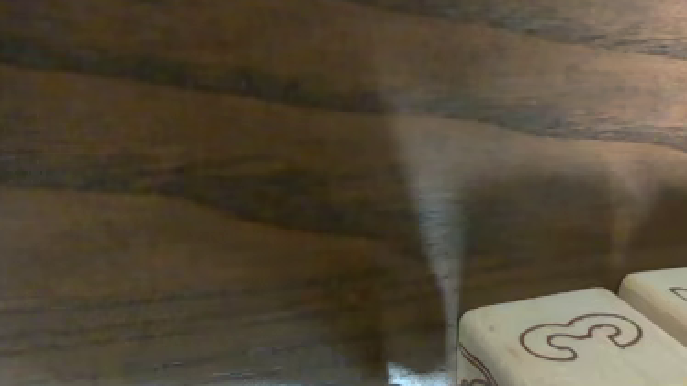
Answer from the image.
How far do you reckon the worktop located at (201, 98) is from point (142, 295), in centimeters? They're about 2.9 centimetres apart.
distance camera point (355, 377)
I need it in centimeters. 9.9 centimetres from the camera.
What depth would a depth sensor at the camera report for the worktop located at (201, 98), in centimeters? Estimated at 8.1 centimetres.
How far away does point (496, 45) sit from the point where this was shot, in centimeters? The depth is 8.7 centimetres.
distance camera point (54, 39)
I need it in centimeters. It's about 7.6 centimetres away.
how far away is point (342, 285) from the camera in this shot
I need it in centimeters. Its depth is about 9.3 centimetres.
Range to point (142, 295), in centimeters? Somewhere near 8.8 centimetres.
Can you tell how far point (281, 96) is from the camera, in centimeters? Approximately 8.3 centimetres.
